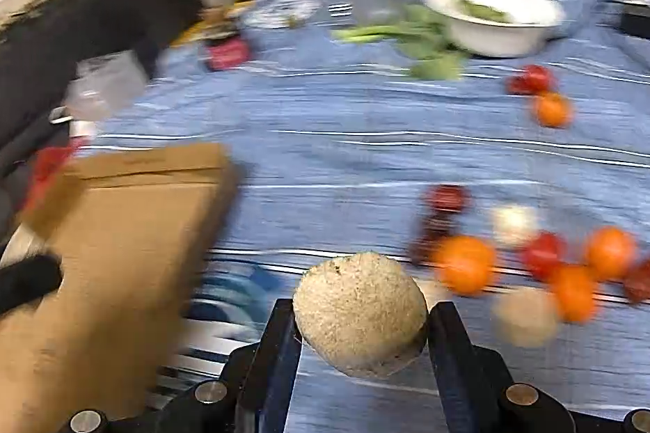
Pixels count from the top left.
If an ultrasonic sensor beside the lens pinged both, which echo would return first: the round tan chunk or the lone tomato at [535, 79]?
The round tan chunk.
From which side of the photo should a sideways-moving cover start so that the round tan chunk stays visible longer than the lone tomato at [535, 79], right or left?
Right.
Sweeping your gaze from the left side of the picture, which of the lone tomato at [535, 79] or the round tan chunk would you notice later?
The lone tomato.
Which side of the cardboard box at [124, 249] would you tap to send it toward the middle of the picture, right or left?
Left.
